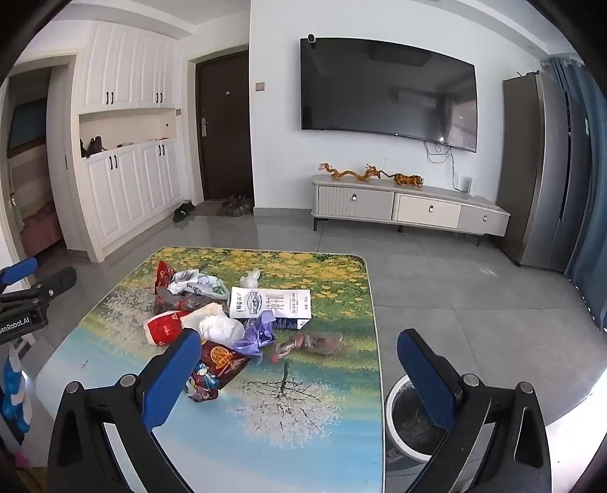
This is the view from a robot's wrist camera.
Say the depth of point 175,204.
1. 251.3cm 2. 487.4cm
1
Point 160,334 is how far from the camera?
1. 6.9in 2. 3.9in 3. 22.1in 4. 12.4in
4
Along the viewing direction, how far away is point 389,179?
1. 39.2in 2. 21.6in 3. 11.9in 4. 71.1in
4
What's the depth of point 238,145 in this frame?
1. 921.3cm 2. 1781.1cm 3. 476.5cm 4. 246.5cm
4
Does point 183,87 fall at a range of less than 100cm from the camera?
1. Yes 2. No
2
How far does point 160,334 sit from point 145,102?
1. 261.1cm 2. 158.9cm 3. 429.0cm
1
